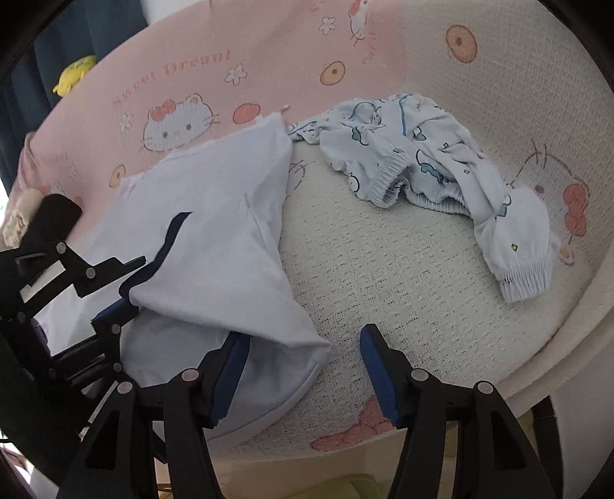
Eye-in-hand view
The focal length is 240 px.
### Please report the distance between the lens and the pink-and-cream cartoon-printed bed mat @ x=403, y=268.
14.3 cm

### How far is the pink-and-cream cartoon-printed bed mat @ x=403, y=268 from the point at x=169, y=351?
15.9 cm

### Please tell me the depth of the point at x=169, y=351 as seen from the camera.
12.6 cm

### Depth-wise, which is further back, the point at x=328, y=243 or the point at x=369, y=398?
the point at x=328, y=243

